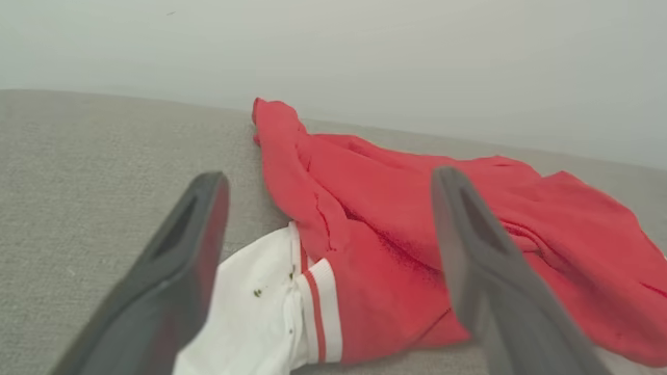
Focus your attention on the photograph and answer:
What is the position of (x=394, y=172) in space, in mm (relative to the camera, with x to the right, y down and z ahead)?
(46, -12, 377)

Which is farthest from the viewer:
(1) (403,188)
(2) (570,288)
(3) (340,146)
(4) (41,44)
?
(4) (41,44)

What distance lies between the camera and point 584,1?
24.68 inches

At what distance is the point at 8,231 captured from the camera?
12.23 inches

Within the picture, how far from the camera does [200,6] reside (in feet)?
2.017

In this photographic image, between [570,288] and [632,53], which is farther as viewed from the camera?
[632,53]

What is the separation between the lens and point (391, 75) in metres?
0.670

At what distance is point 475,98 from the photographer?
691mm

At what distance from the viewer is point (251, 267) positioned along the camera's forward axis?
288 mm

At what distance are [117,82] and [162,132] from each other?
279 mm

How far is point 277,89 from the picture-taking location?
0.675 metres

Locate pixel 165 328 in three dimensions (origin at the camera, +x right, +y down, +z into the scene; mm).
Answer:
(-23, 20, 74)

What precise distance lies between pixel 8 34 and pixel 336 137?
0.466 meters

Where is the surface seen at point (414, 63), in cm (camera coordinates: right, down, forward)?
(10.9, -16.6, 66.3)

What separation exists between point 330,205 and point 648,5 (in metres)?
0.595

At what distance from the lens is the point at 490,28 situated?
2.101ft

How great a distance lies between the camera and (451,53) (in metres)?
0.657

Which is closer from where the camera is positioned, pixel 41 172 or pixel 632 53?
pixel 41 172

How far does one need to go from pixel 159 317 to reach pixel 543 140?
2.425 ft

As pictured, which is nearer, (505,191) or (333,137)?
(505,191)

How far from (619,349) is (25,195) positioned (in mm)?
370

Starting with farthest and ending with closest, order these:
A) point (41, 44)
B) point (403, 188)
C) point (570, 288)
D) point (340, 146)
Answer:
1. point (41, 44)
2. point (340, 146)
3. point (403, 188)
4. point (570, 288)

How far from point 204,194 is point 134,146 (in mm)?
341
